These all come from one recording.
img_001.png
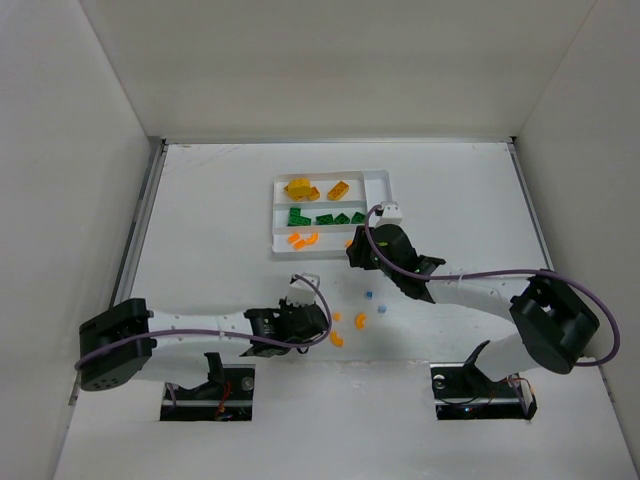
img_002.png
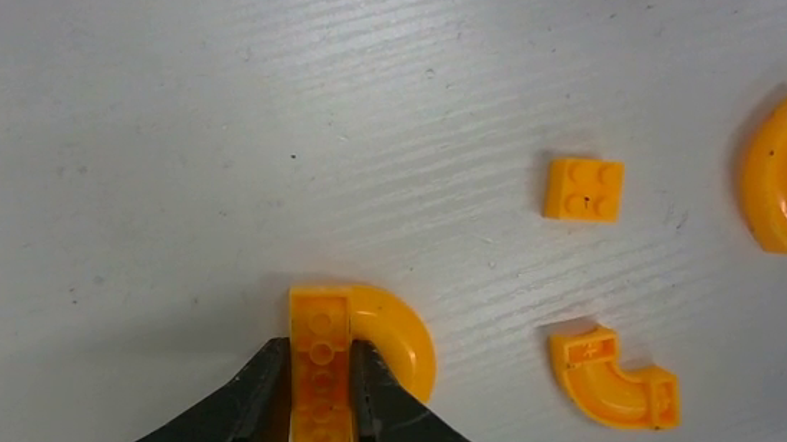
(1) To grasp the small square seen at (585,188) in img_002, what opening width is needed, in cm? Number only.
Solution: 1.9
